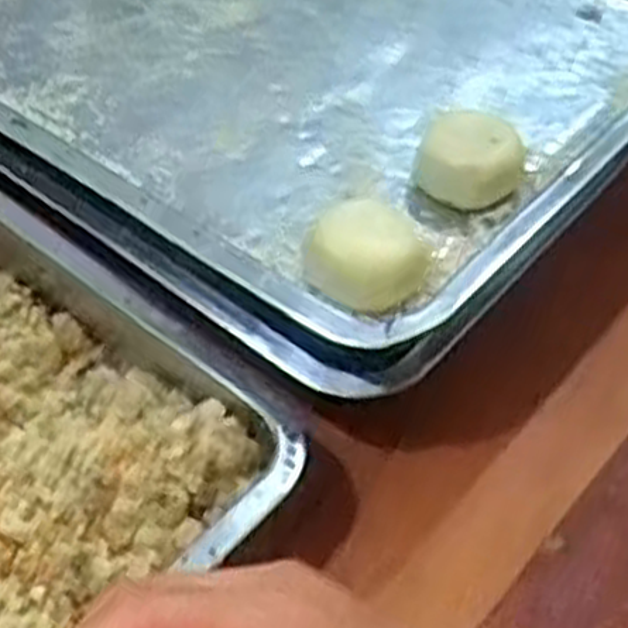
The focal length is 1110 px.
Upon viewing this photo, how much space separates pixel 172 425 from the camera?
1.508ft

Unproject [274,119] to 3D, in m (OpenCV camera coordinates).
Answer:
(-0.022, -0.106, 0.603)

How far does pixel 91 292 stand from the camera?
0.506m

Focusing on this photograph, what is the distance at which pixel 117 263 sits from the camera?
514 millimetres

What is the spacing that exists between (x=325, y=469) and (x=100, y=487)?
0.343 ft

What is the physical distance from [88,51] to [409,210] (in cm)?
21.9

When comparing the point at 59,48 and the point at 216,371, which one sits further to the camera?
the point at 59,48

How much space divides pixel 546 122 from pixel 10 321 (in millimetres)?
304

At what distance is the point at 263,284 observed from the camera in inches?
18.34

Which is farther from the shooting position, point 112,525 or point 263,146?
point 263,146

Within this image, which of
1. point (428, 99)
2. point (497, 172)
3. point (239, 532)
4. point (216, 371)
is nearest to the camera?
point (239, 532)

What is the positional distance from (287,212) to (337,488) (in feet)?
0.474

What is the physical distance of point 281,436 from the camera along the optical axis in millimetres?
456

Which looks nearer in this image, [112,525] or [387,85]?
[112,525]

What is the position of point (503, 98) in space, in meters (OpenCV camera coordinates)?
(0.105, -0.120, 0.623)

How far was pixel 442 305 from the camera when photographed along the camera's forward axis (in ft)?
1.468

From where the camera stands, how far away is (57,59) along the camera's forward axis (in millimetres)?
633

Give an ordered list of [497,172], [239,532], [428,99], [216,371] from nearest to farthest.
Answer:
[239,532] < [216,371] < [497,172] < [428,99]

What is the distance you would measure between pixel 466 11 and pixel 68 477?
15.39 inches

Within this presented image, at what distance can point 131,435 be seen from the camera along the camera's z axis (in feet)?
1.532

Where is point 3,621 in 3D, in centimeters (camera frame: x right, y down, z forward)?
(-11.8, 11.7, 41.5)

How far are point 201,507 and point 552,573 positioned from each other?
0.147 m

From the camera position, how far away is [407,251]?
51.8 cm
